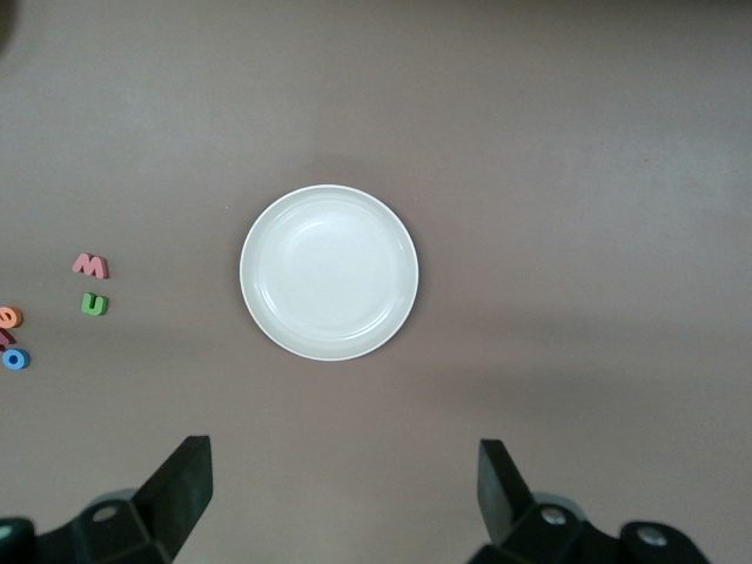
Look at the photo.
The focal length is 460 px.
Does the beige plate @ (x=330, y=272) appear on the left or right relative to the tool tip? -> left
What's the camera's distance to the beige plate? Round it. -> 53 centimetres
